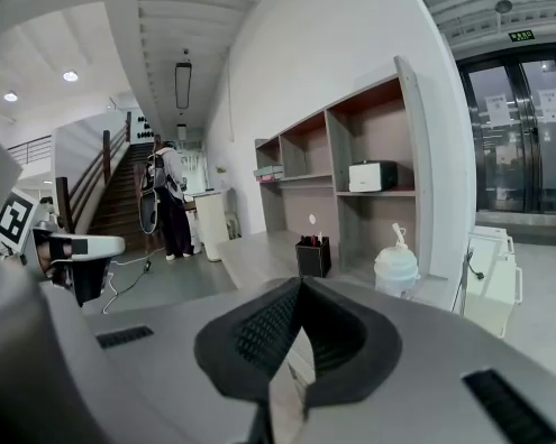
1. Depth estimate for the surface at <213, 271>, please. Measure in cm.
That's 163.3 cm.
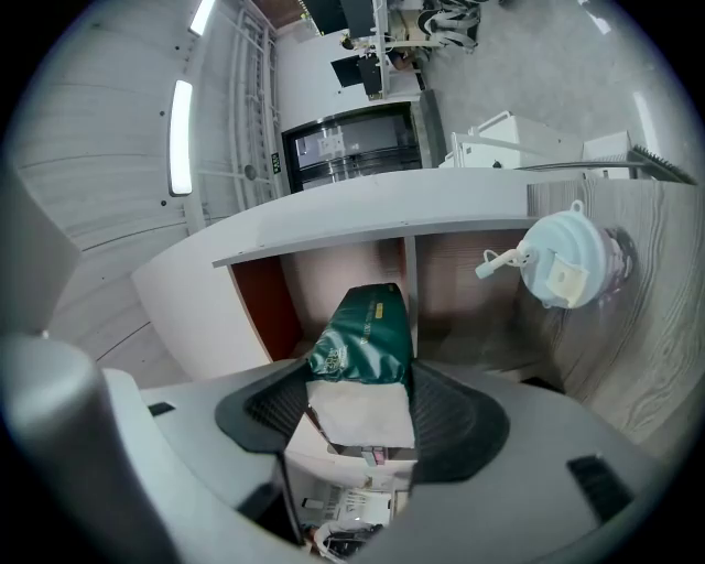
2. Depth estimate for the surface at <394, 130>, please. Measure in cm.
That's 217.2 cm.
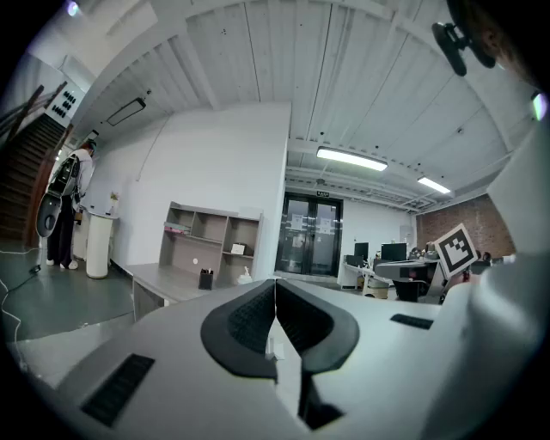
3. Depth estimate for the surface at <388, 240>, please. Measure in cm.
That's 343.3 cm.
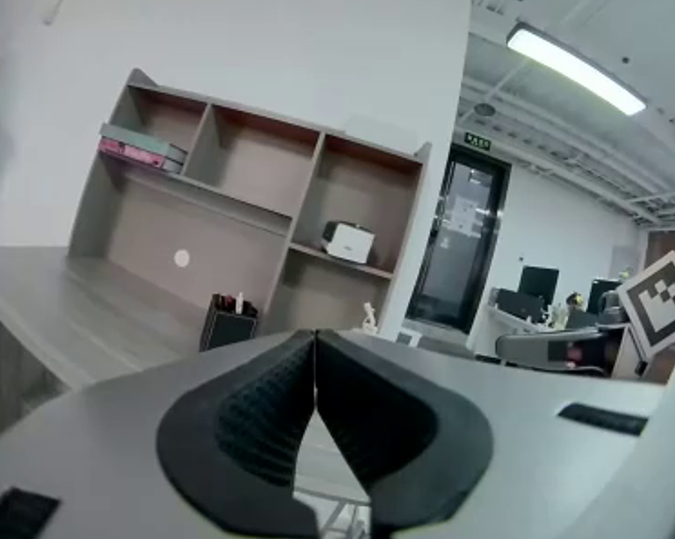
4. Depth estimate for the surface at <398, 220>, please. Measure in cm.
That's 71.2 cm.
